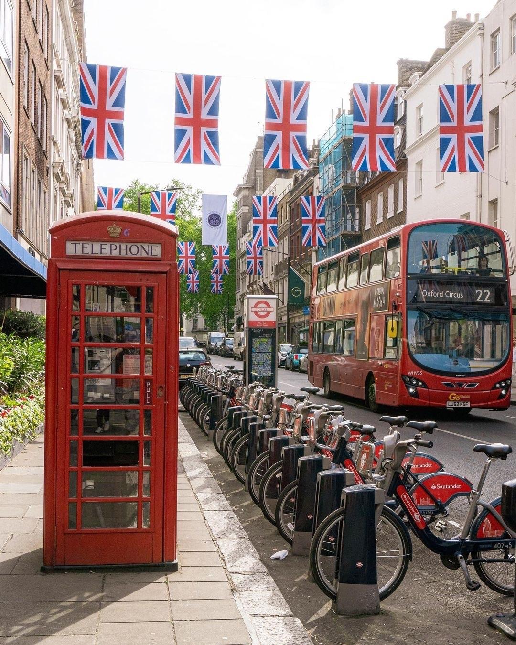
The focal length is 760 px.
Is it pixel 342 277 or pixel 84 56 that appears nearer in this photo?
pixel 342 277

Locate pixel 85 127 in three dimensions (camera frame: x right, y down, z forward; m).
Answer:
(-3.68, -4.17, 16.28)

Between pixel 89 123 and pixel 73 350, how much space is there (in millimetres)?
12245

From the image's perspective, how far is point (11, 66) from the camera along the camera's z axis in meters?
21.5

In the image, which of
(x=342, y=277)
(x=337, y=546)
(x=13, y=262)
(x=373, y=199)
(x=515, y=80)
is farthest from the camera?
(x=373, y=199)

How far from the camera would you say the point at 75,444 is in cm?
512

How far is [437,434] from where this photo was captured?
13.9 metres

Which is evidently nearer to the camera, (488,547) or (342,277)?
(488,547)

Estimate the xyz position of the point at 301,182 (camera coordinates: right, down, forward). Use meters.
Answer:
(3.61, -11.57, 62.78)

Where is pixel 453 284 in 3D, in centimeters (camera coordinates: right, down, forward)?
(409, -79, 1593)

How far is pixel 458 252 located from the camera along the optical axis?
16016 millimetres

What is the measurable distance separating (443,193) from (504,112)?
17.9 feet

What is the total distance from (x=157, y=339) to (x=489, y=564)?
269cm

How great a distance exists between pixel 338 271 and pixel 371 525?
17.4m

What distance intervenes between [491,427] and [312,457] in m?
10.5

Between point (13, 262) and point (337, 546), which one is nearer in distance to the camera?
point (337, 546)

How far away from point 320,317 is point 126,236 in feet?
60.9

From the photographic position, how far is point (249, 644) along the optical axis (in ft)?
12.8

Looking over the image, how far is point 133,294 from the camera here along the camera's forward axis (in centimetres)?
516

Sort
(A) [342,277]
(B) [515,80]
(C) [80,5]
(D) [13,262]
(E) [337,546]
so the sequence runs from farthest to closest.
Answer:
(C) [80,5] > (B) [515,80] > (A) [342,277] > (D) [13,262] > (E) [337,546]

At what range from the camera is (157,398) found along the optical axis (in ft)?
17.0

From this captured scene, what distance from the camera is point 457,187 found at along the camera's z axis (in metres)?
32.7

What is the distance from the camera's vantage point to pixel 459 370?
1588 cm
